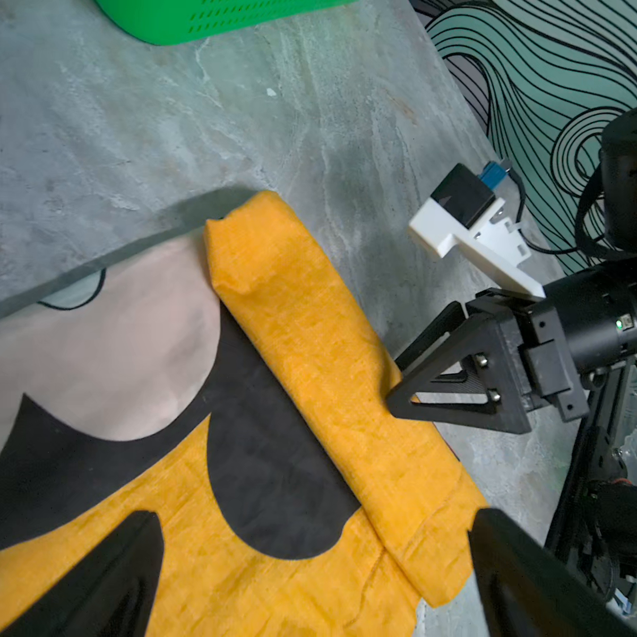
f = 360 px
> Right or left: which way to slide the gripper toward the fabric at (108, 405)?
left
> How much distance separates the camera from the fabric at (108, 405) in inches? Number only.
7.1
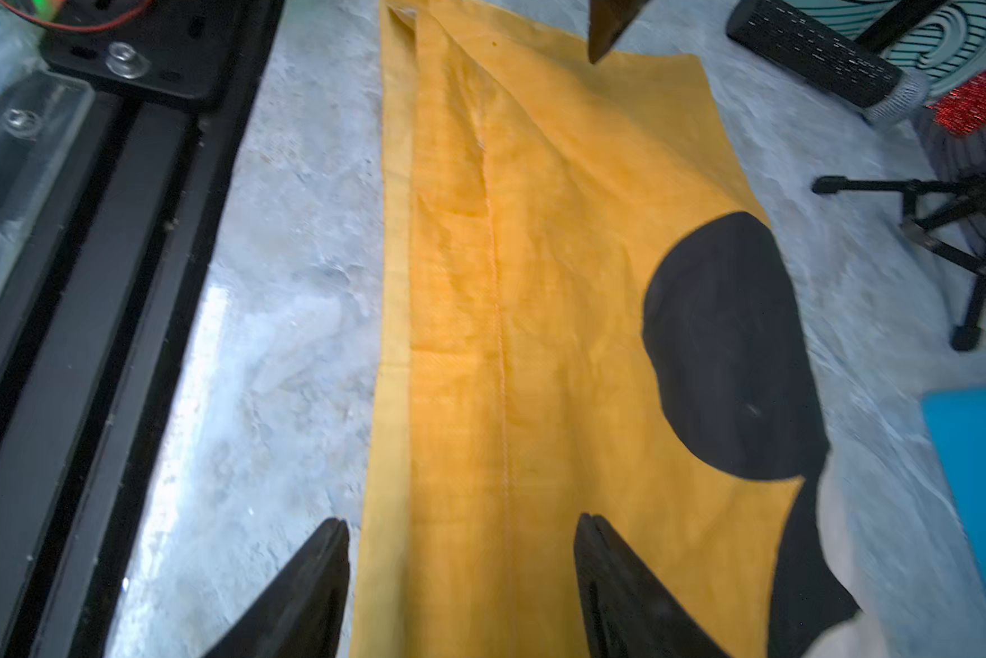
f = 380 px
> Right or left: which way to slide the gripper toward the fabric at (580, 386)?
right
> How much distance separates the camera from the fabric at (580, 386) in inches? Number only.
7.2
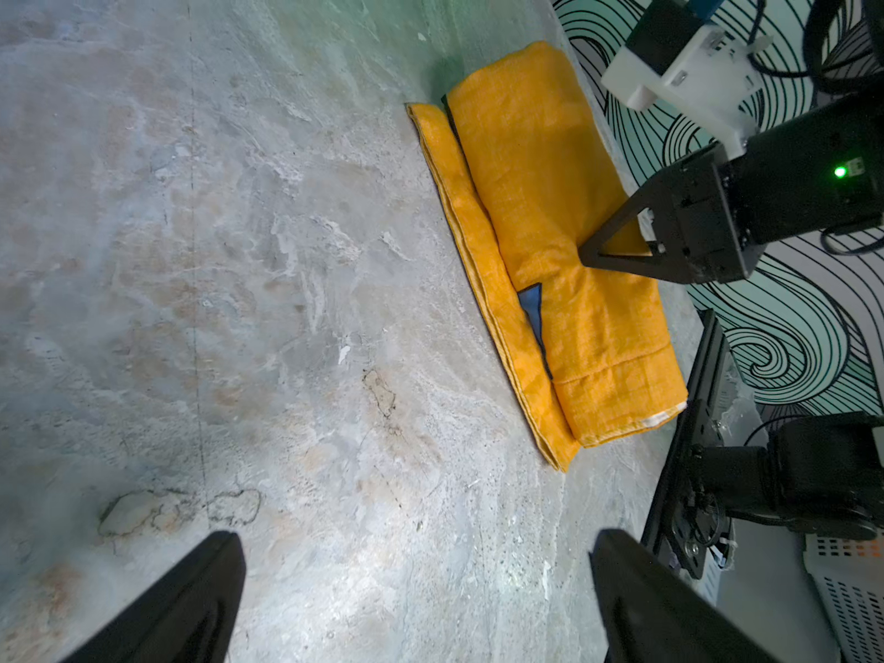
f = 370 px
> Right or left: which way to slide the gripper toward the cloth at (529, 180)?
right
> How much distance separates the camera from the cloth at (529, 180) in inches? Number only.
11.4
